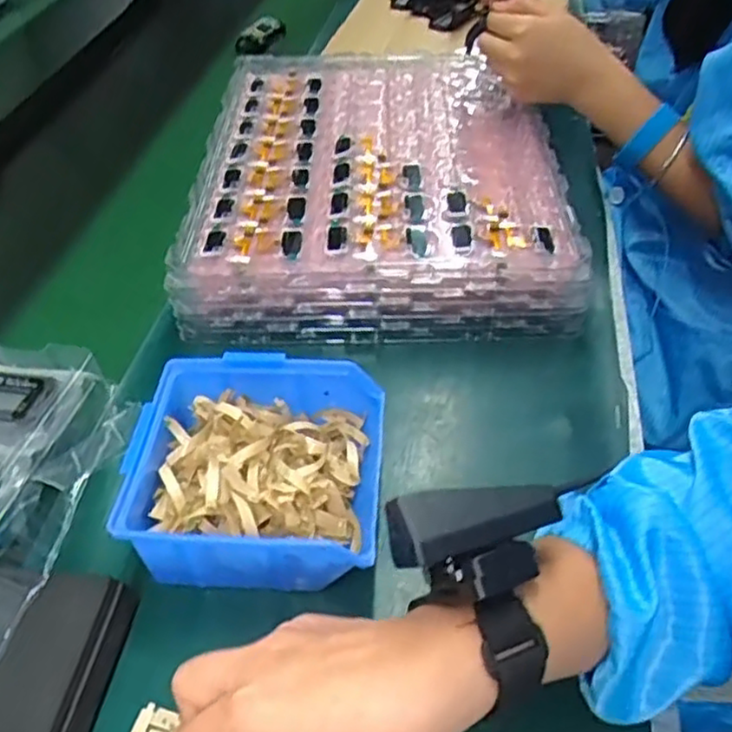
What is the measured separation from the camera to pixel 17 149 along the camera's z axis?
1.11m

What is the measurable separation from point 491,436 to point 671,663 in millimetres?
187

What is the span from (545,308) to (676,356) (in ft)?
0.98

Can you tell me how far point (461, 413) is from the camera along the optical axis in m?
0.47

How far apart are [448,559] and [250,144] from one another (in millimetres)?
472

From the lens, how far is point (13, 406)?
1.396 ft

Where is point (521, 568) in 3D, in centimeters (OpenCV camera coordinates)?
(6.3, 8.1, 27.7)

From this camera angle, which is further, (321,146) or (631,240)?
(631,240)

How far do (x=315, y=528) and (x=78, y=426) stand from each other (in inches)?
7.40

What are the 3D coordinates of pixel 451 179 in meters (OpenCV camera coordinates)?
(0.072, -0.157, 0.579)

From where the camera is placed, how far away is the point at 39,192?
1146mm

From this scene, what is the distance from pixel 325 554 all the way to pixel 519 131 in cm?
44.8

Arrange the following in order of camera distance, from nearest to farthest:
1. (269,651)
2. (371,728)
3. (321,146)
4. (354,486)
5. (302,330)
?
1. (371,728)
2. (269,651)
3. (354,486)
4. (302,330)
5. (321,146)

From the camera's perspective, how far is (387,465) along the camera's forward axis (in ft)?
1.44

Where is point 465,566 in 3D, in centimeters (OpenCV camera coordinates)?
(3.9, 7.9, 27.0)

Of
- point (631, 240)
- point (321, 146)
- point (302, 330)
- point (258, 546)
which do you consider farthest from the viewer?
point (631, 240)

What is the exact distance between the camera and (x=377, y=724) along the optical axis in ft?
0.84

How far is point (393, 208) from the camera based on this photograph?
54.8cm

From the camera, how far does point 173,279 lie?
1.603 ft

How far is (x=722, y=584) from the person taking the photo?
28.5 cm

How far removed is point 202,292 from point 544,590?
0.32m

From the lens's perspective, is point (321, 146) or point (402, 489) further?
point (321, 146)

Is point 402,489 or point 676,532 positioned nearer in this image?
point 676,532
